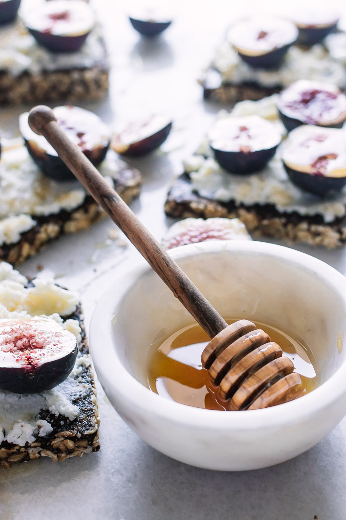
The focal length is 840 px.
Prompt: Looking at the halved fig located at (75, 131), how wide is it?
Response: 1.7 in

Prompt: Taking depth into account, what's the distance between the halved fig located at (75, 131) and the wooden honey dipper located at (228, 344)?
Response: 7.5 in

